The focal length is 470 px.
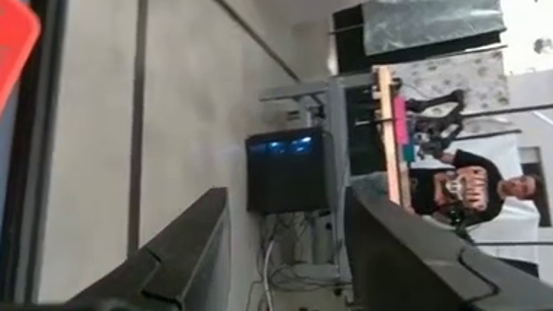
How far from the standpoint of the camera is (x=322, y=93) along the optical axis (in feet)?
9.676

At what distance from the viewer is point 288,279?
9.856ft

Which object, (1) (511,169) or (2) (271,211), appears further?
(1) (511,169)

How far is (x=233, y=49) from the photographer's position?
2.728 meters

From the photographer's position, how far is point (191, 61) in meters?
2.242

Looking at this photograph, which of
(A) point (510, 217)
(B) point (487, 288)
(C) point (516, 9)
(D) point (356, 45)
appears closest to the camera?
(B) point (487, 288)

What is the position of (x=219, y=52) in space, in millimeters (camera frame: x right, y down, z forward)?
(-316, -563, 2532)

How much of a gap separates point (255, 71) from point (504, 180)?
168.1 centimetres

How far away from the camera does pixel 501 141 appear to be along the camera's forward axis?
3.661 m

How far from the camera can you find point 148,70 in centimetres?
188.8

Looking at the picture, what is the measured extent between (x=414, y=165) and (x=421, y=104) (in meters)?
0.395

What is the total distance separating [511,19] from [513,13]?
5.0cm

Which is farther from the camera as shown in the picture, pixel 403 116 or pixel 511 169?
pixel 511 169

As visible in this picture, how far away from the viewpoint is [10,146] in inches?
11.93

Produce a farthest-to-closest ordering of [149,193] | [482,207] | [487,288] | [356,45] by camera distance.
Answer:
[356,45], [482,207], [149,193], [487,288]

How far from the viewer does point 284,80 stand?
3.549 meters

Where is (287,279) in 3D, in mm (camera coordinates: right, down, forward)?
(59, 776, 3007)

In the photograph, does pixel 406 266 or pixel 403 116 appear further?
pixel 403 116

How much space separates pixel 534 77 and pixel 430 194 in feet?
5.717

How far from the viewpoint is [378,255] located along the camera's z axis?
88mm

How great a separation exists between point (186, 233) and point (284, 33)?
371.9 cm

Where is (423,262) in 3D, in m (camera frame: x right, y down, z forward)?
(0.022, 0.016, 0.073)

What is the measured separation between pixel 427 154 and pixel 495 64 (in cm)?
160.9
